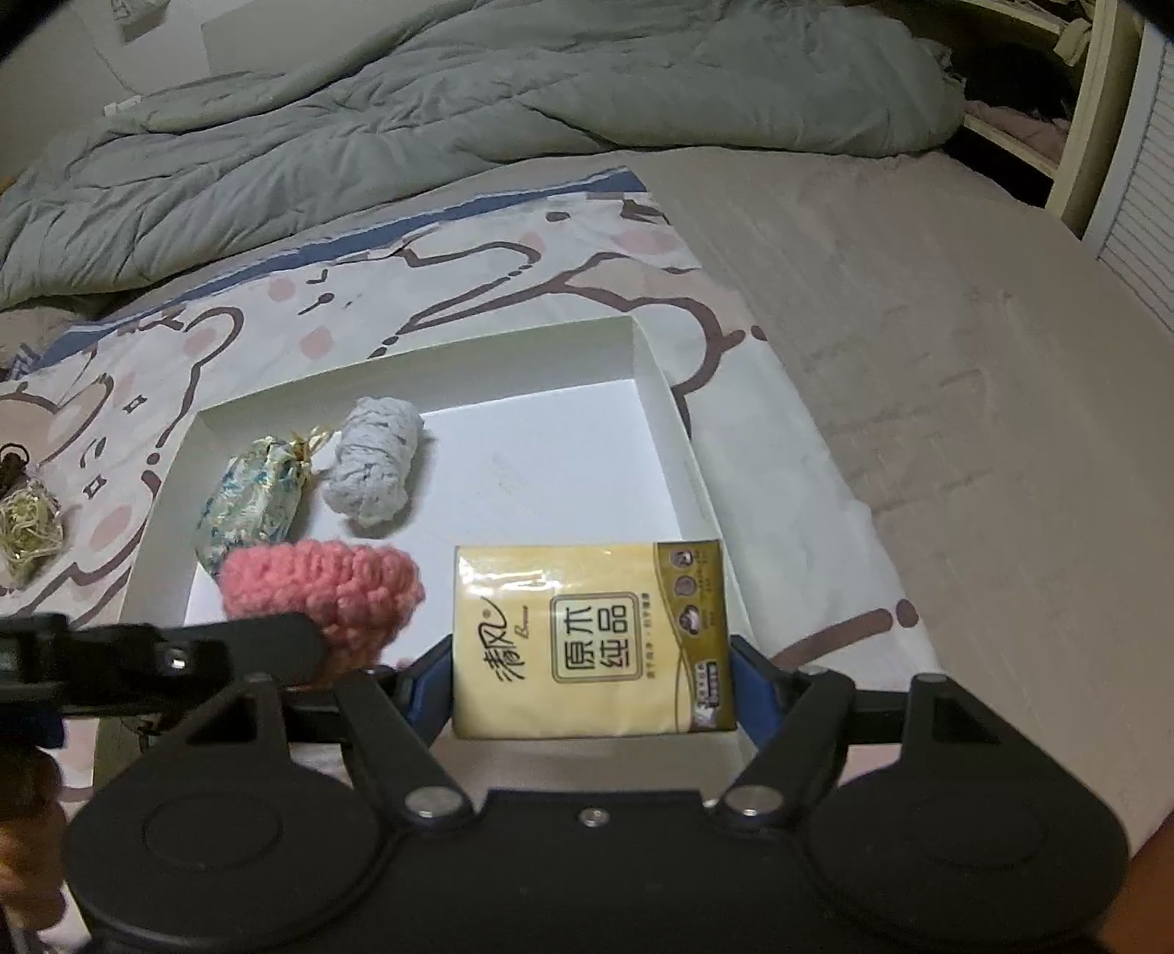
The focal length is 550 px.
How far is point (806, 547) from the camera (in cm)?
25.7
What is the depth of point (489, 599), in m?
0.122
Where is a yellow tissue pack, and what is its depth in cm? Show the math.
Position in the image: (569, 641)
Opposite edges: (454, 643), (727, 637)
Size in the image = sqrt((727 - 454)**2 + (643 - 637)**2) = 273 px
Real size ~ 6.2 cm
Depth = focal length * real size / size in the image = 550 * 6.2 / 273 = 12.5 cm
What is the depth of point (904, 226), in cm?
52.2
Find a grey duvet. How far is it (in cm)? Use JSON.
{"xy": [221, 166], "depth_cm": 55.4}
